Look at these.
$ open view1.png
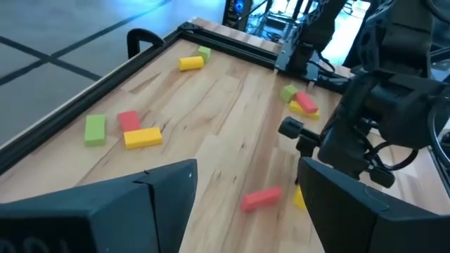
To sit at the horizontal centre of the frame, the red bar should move right.
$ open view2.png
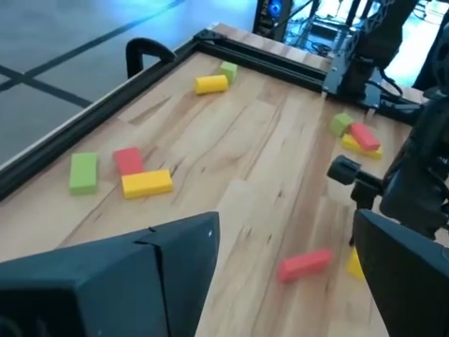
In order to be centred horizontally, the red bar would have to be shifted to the right.
